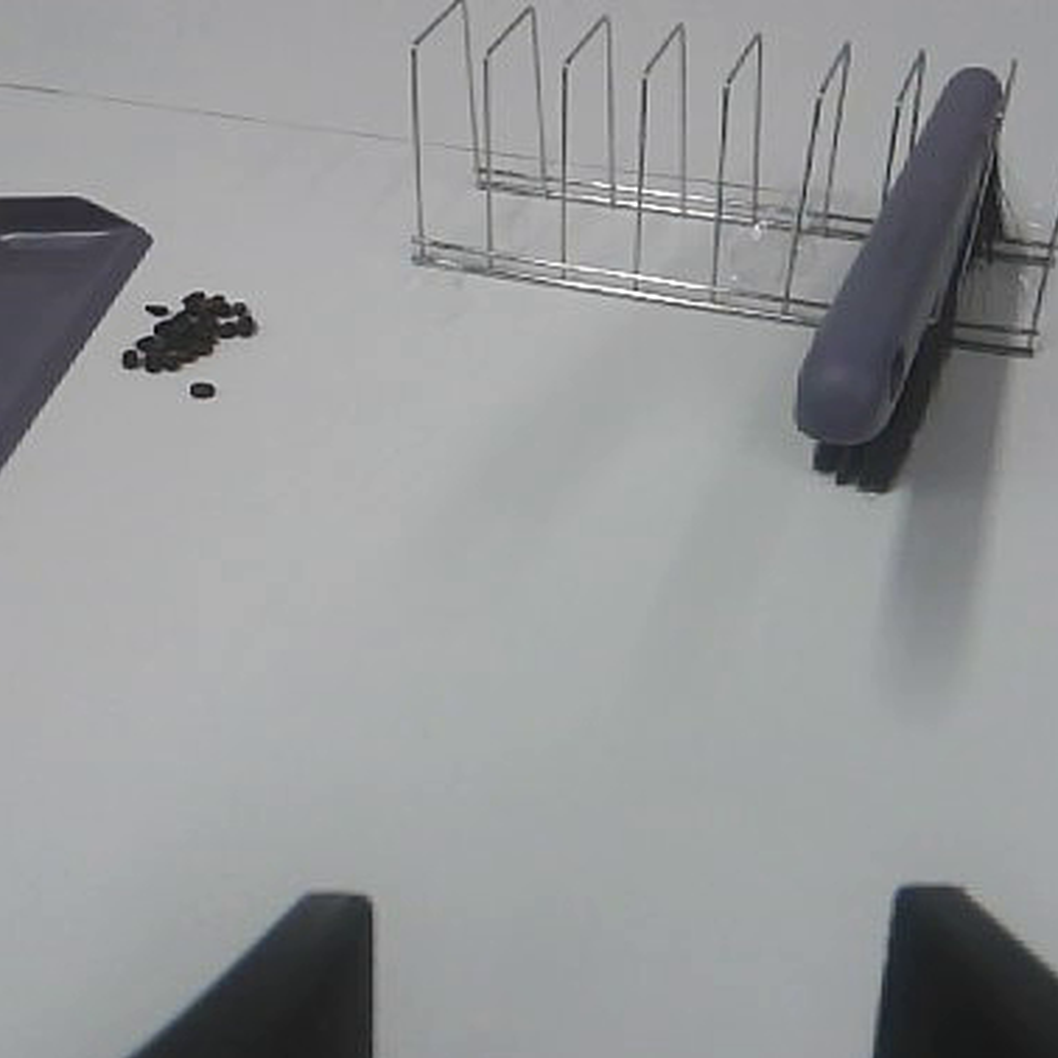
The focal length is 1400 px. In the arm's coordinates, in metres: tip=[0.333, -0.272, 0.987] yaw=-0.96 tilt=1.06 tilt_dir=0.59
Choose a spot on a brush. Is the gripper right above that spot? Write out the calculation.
Brush: at (905, 267)
Spot straight below the gripper: below the image
Gap right in the image ≈ 0.102 m
Gap up in the image ≈ 0.328 m
Image right, in the arm's axes = (cos(yaw), sin(yaw)) = (cos(-0.96), sin(-0.96)) = (0.574, -0.819)
Image up, in the arm's axes = (-sin(yaw), cos(yaw)) = (0.819, 0.574)
Move = gap right × image right + gap up × image up = 0.102 × (0.574, -0.819) + 0.328 × (0.819, 0.574) = (0.327, 0.105) m
New position = tip + move = (0.333, -0.272) + (0.327, 0.105) = (0.660, -0.167) m
Distance to move = √(0.327² + 0.105²) = 0.343 m
Lined up (within 0.02 m)? 0.343 ≥ 0.02, so no
